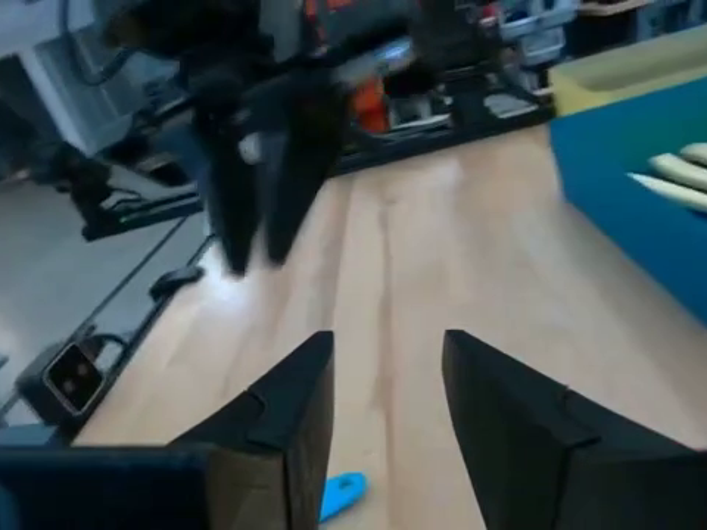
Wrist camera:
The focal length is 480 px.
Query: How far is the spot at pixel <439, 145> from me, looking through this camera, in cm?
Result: 66.4
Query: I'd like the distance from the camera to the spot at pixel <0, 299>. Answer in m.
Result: 2.915
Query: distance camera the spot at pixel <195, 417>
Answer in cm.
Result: 31.6
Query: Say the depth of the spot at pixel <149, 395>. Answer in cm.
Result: 35.2
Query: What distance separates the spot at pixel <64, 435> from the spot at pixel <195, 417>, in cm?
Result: 10.9
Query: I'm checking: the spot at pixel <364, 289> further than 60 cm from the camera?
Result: no
